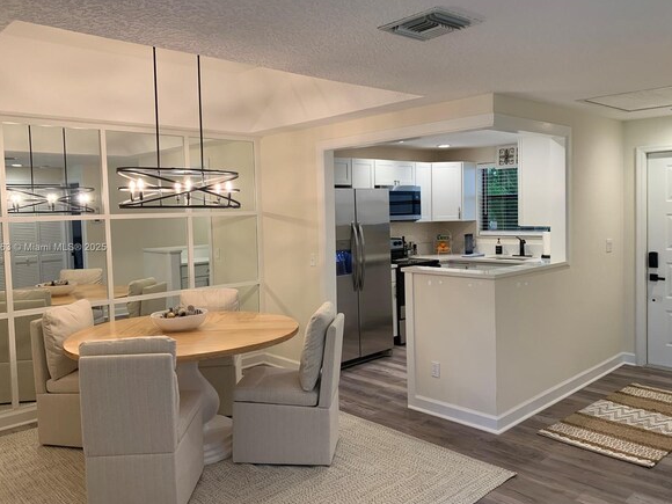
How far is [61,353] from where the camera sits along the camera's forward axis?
3.68 m

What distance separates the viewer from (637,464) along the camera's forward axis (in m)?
3.41

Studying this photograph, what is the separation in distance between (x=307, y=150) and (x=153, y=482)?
3297 mm

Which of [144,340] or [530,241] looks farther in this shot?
[530,241]

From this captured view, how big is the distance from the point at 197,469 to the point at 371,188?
3757 mm

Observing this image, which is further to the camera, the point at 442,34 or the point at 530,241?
the point at 530,241

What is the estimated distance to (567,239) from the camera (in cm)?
463

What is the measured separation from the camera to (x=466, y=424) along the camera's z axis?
13.3ft

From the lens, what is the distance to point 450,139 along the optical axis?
20.6 feet

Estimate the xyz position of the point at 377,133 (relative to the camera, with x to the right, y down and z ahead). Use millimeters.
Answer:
(337, -971, 4552)

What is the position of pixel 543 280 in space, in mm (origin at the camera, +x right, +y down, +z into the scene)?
(1622, 225, 4351)

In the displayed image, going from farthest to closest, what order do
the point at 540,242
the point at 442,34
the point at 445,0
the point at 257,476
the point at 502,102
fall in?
the point at 540,242, the point at 502,102, the point at 257,476, the point at 442,34, the point at 445,0

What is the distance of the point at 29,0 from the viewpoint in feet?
6.33

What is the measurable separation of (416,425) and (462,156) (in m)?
4.34

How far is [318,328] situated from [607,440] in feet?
6.96

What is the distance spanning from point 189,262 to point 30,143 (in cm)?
167

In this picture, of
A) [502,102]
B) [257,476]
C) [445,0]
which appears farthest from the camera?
[502,102]

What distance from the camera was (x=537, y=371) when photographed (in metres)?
4.30

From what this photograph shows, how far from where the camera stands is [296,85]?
188 inches

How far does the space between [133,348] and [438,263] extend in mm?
4506

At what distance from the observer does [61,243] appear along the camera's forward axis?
438 cm

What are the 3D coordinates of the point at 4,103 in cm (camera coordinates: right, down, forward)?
(-238, -106, 394)

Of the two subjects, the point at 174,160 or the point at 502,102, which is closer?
the point at 502,102
